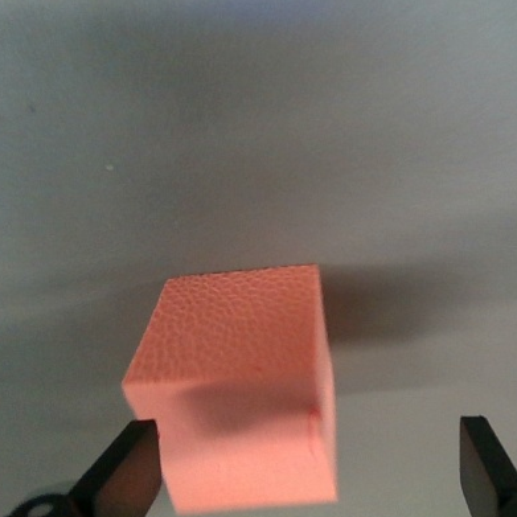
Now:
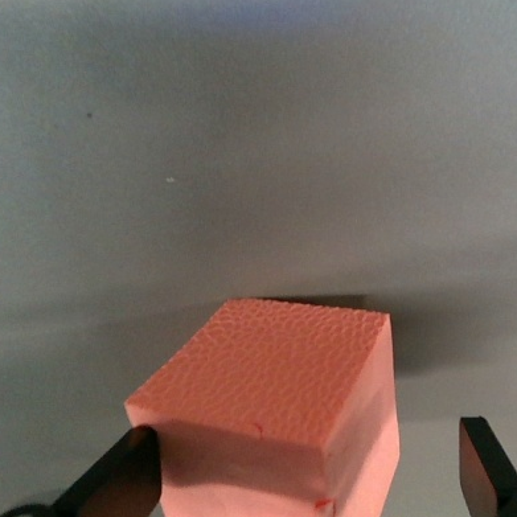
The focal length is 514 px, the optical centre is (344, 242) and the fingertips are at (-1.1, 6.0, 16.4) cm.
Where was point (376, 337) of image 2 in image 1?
[314, 285]
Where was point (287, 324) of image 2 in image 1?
[233, 289]
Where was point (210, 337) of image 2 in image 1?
[168, 315]
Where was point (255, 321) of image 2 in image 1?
[203, 293]
